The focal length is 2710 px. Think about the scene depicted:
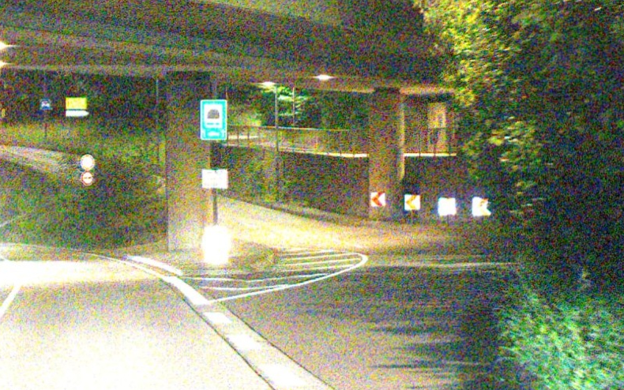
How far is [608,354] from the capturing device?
1851 centimetres

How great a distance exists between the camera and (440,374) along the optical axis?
87.5 ft

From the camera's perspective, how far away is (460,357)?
96.6 feet

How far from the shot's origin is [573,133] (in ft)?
60.5

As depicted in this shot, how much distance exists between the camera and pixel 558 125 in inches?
732

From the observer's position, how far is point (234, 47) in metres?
71.3

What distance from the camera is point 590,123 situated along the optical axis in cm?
1829

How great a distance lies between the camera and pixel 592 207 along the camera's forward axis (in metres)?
18.6

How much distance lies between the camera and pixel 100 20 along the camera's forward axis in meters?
61.7
